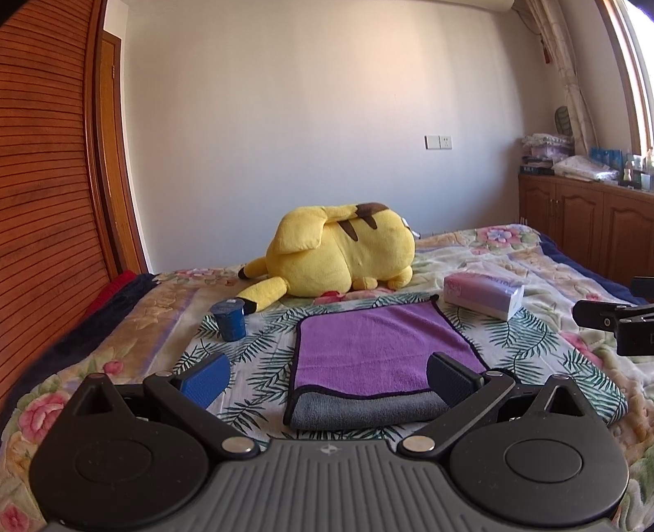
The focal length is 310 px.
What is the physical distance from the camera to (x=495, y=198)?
5.667ft

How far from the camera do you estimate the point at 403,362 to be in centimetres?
42.5

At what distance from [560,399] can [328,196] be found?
5.600 ft

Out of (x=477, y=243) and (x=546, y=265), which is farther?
(x=477, y=243)

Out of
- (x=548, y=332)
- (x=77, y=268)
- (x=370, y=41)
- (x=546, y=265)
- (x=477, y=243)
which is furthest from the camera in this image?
(x=370, y=41)

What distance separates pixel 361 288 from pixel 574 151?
172.3cm

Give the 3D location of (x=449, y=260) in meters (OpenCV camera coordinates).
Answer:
(0.380, -0.020, 0.895)

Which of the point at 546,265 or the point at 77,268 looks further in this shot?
the point at 546,265

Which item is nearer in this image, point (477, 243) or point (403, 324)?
point (403, 324)

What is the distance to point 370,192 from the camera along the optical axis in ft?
5.635

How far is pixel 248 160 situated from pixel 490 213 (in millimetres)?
1525

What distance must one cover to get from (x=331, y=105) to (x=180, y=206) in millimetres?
1070

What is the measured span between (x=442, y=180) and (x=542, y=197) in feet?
2.105

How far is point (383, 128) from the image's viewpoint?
1.609 metres

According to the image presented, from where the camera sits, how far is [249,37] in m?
1.407

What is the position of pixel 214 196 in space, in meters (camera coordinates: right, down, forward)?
(-0.659, -0.417, 1.690)

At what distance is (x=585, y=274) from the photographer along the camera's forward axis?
65.5 cm

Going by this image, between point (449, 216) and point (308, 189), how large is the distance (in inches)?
34.08

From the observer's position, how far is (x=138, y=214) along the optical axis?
1688 millimetres

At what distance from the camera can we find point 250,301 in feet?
2.154

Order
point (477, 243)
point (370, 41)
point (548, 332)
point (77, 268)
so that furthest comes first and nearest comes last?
1. point (370, 41)
2. point (477, 243)
3. point (77, 268)
4. point (548, 332)

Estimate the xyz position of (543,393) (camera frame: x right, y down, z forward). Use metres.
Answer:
(0.067, 0.038, 0.071)

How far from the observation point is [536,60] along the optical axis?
4.606 feet
